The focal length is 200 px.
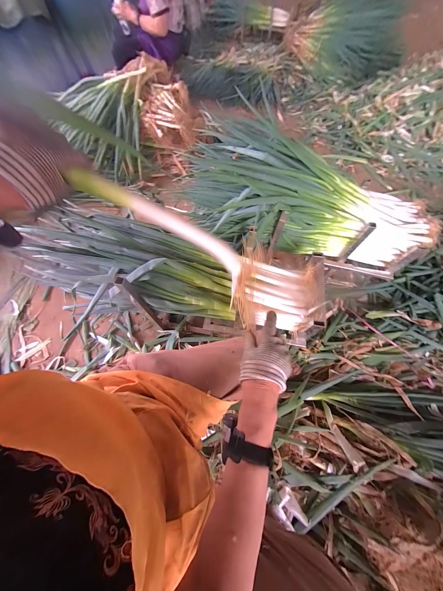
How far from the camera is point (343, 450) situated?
0.619 metres

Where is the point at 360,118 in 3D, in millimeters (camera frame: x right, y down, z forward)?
(1001, -1278, 1445)

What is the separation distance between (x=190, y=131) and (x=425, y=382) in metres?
1.680

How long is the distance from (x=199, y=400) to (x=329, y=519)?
2.087 feet

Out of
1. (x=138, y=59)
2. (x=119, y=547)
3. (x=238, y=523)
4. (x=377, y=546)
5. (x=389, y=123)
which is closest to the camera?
(x=119, y=547)

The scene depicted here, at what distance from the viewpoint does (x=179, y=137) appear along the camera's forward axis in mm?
1263

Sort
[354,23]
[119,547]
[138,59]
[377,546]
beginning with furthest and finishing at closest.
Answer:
[354,23]
[138,59]
[377,546]
[119,547]

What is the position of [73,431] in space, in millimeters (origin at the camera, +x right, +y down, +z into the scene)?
(-141, 129, 191)

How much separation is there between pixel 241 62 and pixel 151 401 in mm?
2924

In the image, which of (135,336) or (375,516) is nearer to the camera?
(375,516)

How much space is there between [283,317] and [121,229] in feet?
2.104

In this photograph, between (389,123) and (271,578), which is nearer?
(271,578)

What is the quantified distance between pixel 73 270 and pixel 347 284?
1.157 meters

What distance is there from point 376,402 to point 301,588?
2.091ft

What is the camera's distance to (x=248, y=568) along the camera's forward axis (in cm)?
21.6

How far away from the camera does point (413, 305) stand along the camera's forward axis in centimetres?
91.6

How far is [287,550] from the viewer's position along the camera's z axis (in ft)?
1.127

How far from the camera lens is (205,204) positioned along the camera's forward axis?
0.777 metres

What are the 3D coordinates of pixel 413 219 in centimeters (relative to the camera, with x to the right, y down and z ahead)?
(70.4, -27.8, 73.2)

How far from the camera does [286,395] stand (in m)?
0.721

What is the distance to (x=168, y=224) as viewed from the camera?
0.308 meters

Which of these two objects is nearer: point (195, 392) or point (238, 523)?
point (238, 523)

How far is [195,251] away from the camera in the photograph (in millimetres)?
731
